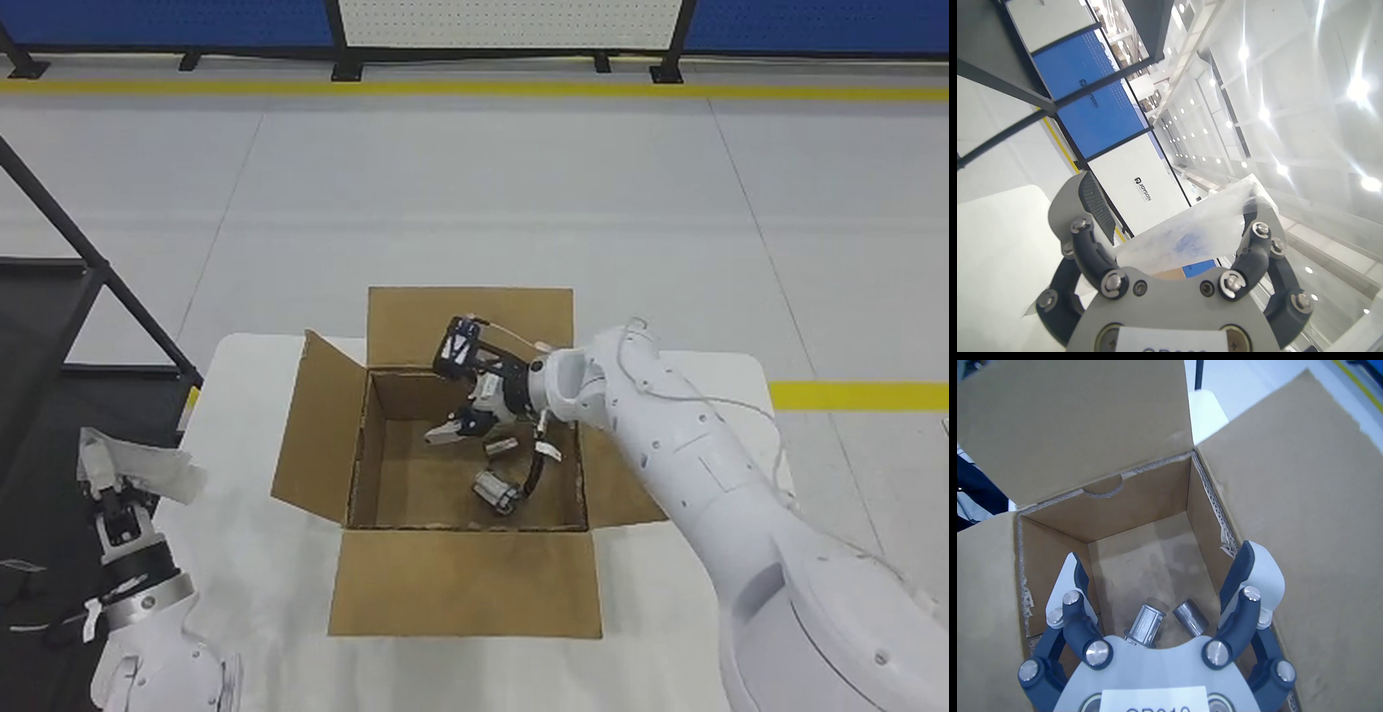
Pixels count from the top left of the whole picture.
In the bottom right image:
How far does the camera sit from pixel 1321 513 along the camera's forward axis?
0.390 ft

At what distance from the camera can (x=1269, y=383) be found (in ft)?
3.86

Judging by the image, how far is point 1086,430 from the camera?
148 millimetres

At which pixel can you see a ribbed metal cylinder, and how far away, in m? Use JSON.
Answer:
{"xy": [1148, 624], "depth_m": 0.238}

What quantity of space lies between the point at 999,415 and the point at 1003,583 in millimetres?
162

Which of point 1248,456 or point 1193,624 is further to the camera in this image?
point 1193,624

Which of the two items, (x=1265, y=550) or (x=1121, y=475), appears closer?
(x=1265, y=550)

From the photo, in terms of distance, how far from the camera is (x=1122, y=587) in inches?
11.81

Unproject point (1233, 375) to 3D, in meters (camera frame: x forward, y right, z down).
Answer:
(1.229, 0.583, -1.366)

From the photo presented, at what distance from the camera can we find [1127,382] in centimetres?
12.8

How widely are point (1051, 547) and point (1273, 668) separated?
26.6 cm

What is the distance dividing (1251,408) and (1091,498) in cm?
20.6

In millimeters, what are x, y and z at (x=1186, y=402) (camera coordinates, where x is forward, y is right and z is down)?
(147, 21, -129)

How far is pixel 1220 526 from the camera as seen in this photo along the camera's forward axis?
15.6cm

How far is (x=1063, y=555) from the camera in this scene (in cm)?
24.3

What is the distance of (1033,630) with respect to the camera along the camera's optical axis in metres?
0.16

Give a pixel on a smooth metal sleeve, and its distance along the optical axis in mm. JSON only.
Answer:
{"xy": [1189, 618], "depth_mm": 249}

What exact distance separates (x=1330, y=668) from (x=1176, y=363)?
27.2cm

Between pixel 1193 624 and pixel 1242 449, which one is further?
pixel 1193 624
